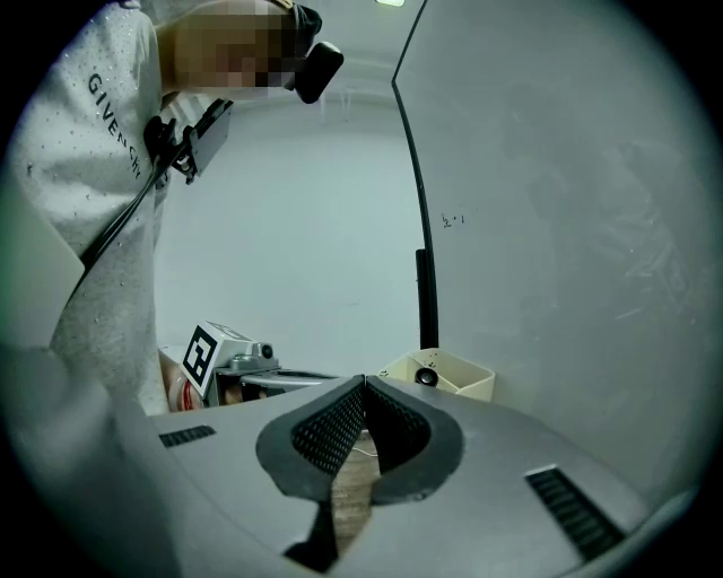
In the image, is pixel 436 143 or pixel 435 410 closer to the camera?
pixel 435 410

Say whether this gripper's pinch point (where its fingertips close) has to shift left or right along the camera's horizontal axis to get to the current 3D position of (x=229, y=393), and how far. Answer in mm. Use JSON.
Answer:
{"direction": "left", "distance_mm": 129}

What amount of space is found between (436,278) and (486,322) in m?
0.11

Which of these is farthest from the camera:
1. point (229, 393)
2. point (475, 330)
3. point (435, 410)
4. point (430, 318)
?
point (430, 318)

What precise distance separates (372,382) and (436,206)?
271 mm

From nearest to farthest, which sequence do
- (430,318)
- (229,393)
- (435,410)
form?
(435,410) < (229,393) < (430,318)

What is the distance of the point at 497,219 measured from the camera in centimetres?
14.5

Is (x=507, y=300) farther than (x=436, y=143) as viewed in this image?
No

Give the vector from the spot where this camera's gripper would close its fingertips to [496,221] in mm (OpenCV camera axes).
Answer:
(147, -123, 40)

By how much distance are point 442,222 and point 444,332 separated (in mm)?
167

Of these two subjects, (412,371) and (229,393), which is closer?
(229,393)

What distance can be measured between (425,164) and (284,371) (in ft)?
1.33

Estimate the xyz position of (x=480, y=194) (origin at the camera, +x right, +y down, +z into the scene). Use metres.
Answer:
(0.137, -0.109, 0.162)

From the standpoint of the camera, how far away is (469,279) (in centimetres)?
19.2

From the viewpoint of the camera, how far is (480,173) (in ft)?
0.51

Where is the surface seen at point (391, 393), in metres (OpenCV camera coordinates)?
(0.015, 0.055, 0.080)

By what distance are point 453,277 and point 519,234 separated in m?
0.11

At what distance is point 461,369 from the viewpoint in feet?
0.63

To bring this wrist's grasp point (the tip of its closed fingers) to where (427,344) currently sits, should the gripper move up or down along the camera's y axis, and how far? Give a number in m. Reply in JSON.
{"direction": "down", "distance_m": 0.042}

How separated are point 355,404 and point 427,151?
383 millimetres

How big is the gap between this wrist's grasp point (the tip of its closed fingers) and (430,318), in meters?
0.20

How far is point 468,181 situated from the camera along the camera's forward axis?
0.582 feet

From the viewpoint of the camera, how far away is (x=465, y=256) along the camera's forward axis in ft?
0.64

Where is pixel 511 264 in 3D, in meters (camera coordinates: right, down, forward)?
(0.143, -0.023, 0.134)

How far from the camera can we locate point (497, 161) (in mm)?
129

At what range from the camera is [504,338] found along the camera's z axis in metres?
0.14

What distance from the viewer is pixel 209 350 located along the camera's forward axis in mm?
134
